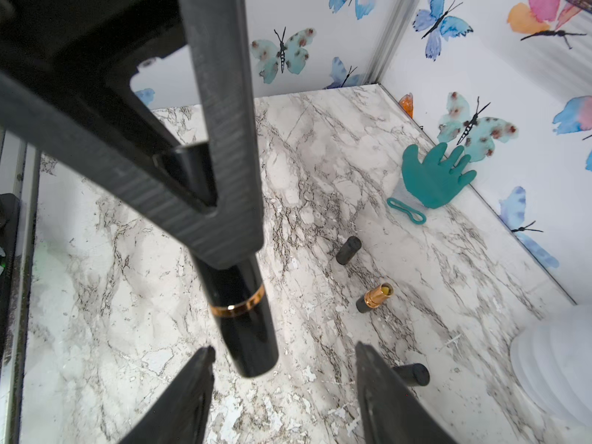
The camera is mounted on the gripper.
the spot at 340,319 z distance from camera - 32.6 cm
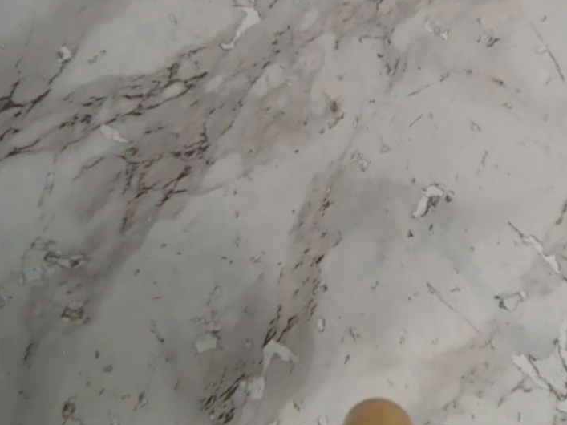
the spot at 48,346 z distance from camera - 16.8 cm
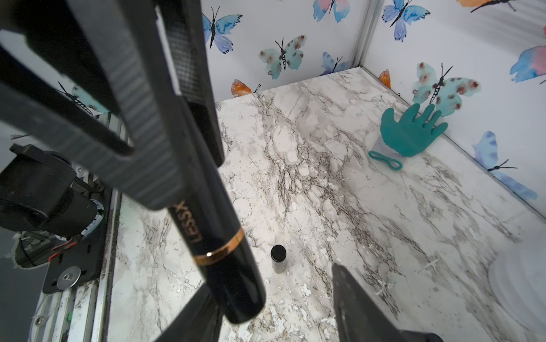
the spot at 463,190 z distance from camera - 37.1 cm
